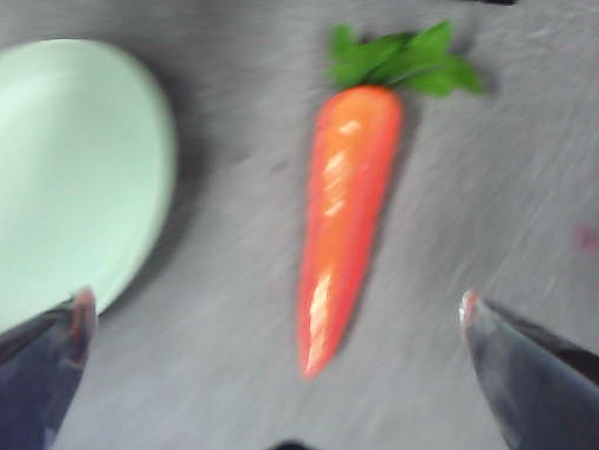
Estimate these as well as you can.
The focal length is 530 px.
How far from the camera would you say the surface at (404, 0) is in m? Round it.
0.31
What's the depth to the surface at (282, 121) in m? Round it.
0.31
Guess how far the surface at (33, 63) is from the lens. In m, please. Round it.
0.36
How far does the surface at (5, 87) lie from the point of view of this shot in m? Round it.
0.37
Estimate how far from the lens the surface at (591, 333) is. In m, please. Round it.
0.25
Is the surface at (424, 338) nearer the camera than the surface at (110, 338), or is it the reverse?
surface at (424, 338)
